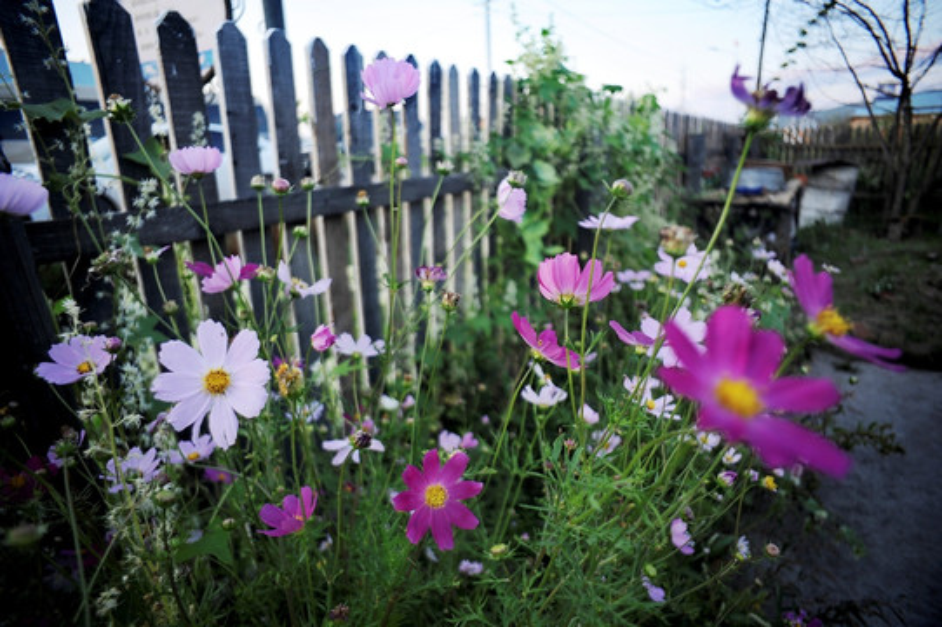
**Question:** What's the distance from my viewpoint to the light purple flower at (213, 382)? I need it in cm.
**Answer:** 33.5 cm

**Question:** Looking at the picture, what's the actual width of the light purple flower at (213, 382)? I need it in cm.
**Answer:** 6.4 cm

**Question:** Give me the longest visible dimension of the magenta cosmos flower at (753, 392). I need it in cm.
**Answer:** 8.1 cm

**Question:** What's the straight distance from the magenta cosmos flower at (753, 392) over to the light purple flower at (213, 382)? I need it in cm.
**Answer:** 26.2 cm

